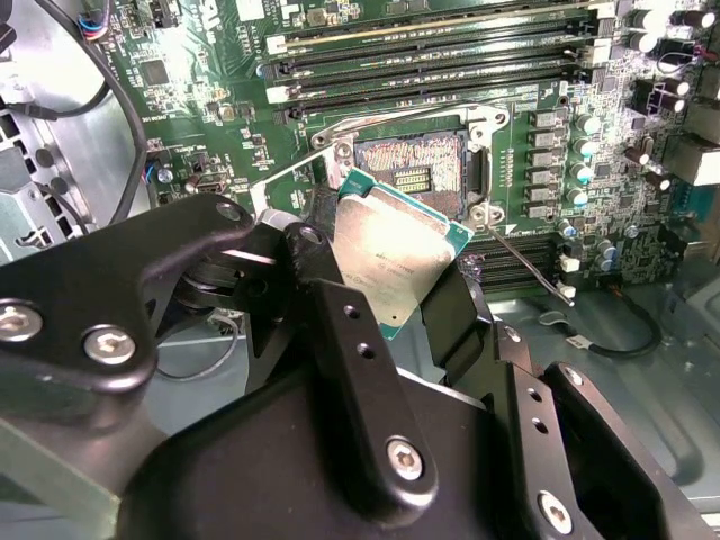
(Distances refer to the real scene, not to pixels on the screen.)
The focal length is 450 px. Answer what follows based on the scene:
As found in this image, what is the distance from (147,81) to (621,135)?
0.805ft

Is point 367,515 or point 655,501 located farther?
point 655,501

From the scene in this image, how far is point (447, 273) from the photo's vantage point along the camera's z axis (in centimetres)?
14.6

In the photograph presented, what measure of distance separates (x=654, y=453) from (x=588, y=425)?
13.5 centimetres

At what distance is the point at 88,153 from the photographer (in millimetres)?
249

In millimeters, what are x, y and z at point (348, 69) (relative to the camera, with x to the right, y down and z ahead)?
(-5, -95, 213)

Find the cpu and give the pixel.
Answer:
(396, 241)

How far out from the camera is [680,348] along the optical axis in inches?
9.35

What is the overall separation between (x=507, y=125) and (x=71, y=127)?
0.235 meters

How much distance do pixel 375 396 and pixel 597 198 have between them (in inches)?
9.22

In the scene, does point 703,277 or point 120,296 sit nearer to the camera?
point 120,296

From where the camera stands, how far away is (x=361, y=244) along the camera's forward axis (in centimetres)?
14.3

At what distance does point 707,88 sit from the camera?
213 millimetres

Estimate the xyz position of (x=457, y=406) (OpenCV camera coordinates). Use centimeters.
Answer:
(2.0, 2.8, 8.9)

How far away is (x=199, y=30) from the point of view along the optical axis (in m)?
0.206

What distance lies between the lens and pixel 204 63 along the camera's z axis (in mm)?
214

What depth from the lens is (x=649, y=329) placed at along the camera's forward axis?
0.254 metres

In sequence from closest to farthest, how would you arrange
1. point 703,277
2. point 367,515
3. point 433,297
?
point 367,515 → point 433,297 → point 703,277
